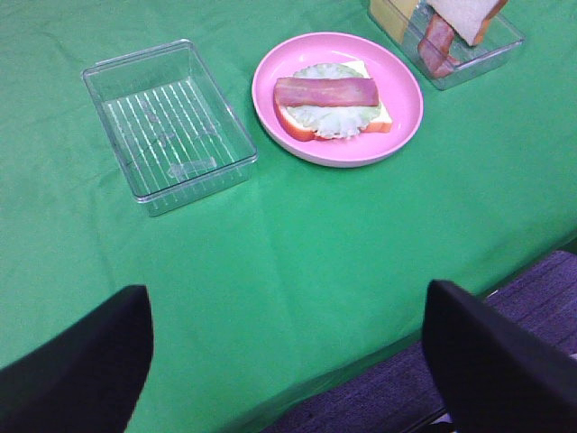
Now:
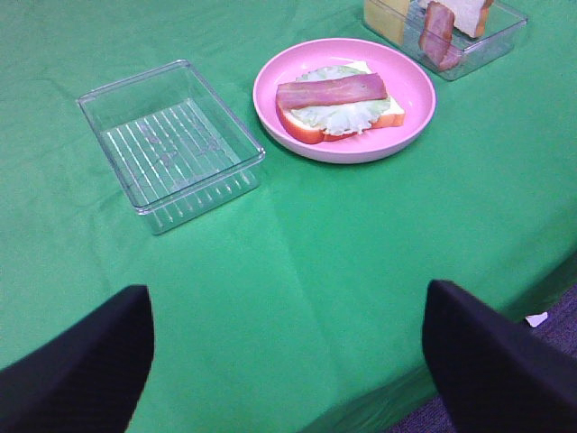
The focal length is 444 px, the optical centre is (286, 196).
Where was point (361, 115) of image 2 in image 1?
[352, 120]
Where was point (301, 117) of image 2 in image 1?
[296, 116]
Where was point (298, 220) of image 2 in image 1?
[283, 217]
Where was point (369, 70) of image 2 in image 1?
[365, 73]
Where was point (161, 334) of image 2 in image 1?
[153, 311]
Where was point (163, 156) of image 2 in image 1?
[161, 137]
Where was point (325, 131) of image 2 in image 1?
[316, 132]
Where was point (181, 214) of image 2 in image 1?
[177, 200]
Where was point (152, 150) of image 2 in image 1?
[151, 129]
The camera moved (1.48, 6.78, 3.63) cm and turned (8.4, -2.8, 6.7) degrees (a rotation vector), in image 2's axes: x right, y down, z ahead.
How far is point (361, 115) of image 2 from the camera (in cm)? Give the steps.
In image 1: (352, 120)
Lens distortion: small
Corrected for the turn = (352, 120) rotated by (-8.4, 2.8, -6.7) degrees = (368, 177)
Shift in y = 177 - 115 = 62 px
Pixels from centre = 177 - 196 = -19 px
Depth = (focal length * move down - pixels from centre * move ahead) / shift = (444 * 6.78 - (-19) * 3.63) / 62 = (3010.32 - (-68.97)) / 62 = 3079.29 / 62 = 49.7 cm
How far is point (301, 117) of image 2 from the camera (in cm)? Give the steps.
In image 1: (296, 116)
Lens distortion: small
Corrected for the turn = (296, 116) rotated by (-8.4, 2.8, -6.7) degrees = (312, 180)
Shift in y = 180 - 117 = 63 px
Pixels from centre = 180 - 196 = -16 px
Depth = (focal length * move down - pixels from centre * move ahead) / shift = (444 * 6.78 - (-16) * 3.63) / 63 = (3010.32 - (-58.08)) / 63 = 3068.4 / 63 = 48.7 cm
